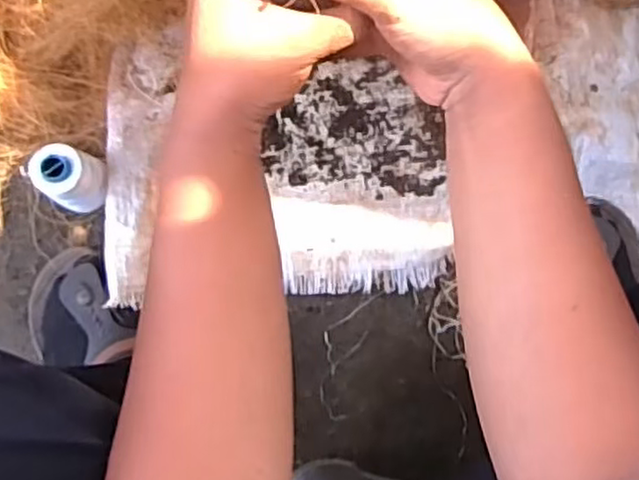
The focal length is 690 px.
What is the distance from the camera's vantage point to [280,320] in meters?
0.402

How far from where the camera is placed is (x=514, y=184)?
36.0 cm

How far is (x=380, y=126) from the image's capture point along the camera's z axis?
2.530ft

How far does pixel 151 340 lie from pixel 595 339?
9.14 inches

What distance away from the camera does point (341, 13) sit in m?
0.362

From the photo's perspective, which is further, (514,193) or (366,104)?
(366,104)

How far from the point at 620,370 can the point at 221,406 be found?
208 mm

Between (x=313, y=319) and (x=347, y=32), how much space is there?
437 millimetres

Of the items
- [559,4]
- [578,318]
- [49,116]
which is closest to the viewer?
[578,318]

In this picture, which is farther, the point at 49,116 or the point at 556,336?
the point at 49,116

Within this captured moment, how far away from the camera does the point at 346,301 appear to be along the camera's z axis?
0.761 m

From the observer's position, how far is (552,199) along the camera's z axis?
0.360 meters

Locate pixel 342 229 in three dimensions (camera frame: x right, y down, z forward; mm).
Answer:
(27, -13, 754)

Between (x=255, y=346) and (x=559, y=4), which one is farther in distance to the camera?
(x=559, y=4)

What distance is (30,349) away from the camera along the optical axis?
0.740 m

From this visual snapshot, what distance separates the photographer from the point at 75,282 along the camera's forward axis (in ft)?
2.360

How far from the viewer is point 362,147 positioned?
2.528 ft

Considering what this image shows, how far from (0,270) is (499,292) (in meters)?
0.573

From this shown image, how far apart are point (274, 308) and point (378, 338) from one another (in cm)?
37.4

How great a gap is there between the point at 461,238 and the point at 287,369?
0.405 feet

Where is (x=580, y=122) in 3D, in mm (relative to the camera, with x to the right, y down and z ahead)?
(286, -128, 731)

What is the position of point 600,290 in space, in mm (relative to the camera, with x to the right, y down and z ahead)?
(149, 27, 360)

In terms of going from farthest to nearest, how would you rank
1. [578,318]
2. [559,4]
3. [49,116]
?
[559,4] → [49,116] → [578,318]
